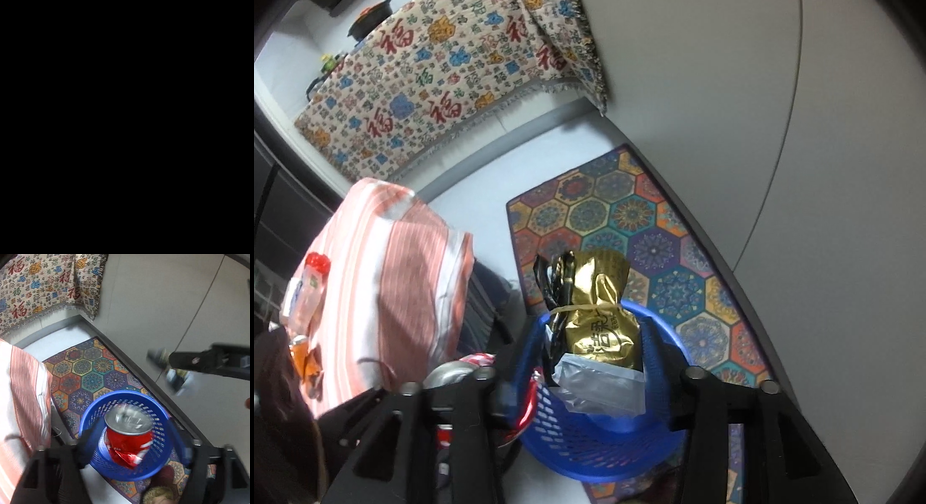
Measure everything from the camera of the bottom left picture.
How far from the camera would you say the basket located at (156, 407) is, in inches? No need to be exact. 12
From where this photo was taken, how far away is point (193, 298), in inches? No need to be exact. 9
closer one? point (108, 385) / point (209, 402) point (209, 402)
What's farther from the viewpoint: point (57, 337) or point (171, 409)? point (57, 337)
